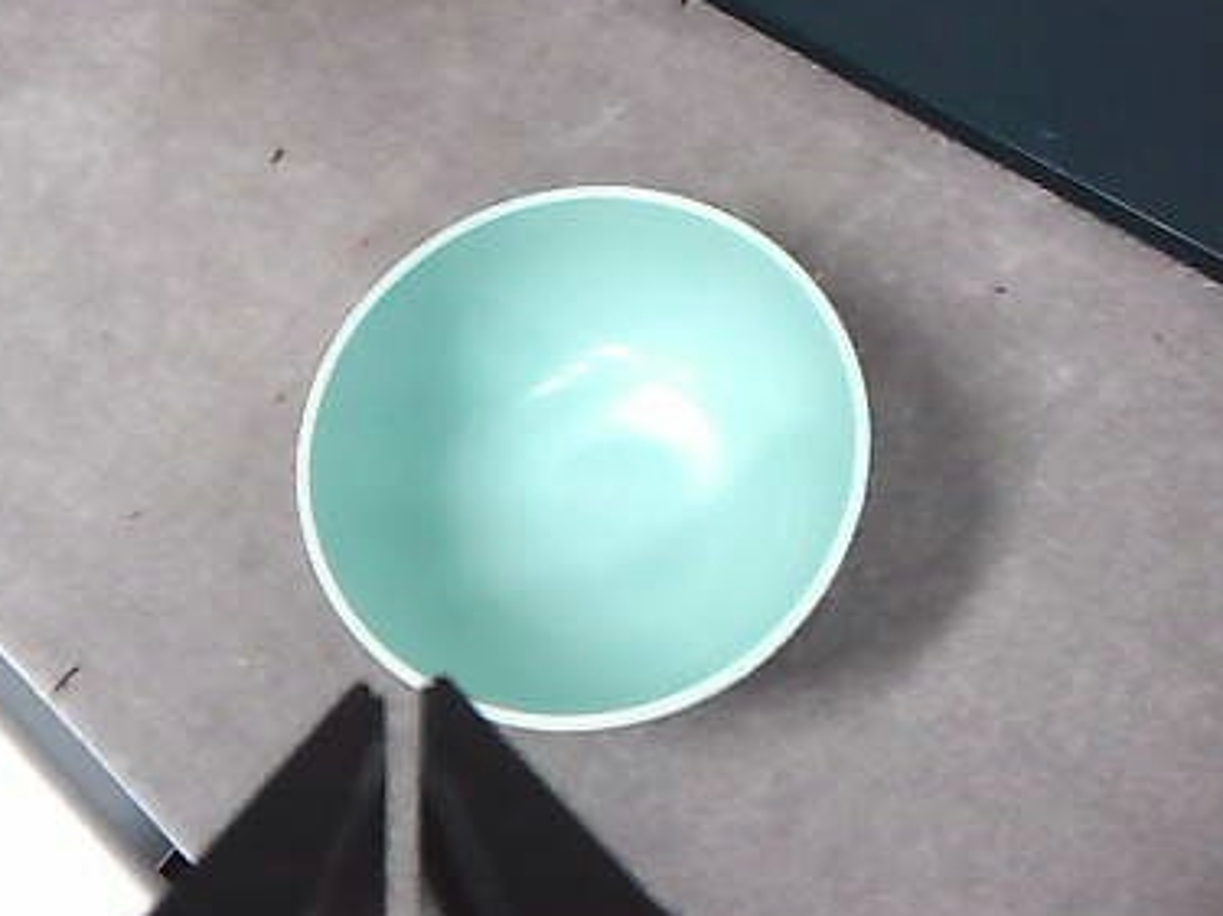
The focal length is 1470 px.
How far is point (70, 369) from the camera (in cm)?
42.0
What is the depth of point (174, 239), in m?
0.428
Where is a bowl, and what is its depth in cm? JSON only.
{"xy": [582, 454], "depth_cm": 36.0}
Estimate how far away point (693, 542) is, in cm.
34.3
